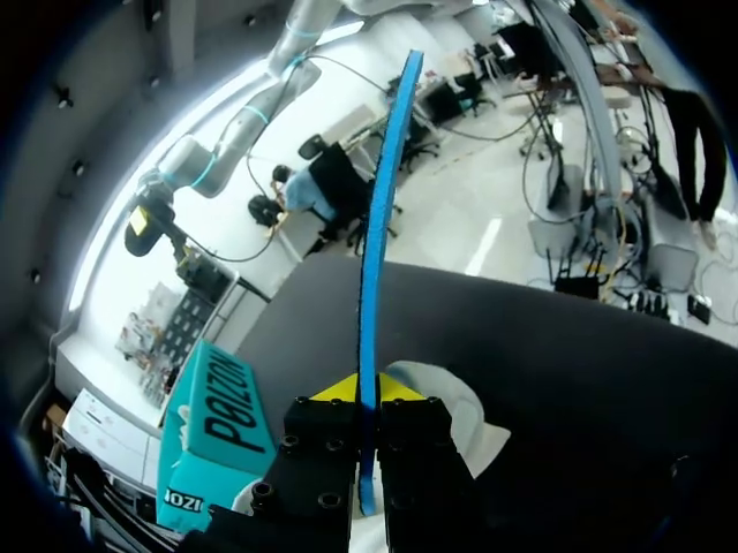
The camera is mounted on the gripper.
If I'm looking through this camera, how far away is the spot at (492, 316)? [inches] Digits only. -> 9.3
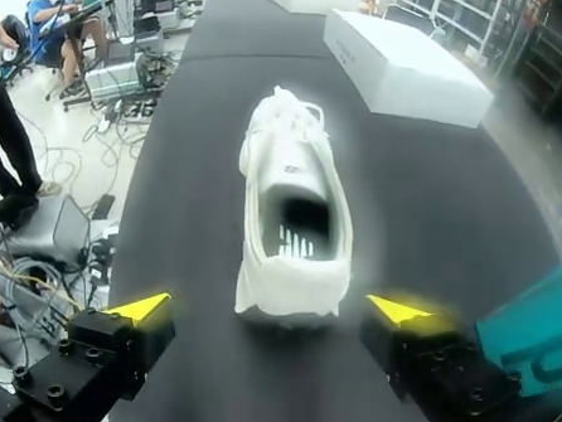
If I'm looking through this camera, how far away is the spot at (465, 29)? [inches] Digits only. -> 87.3
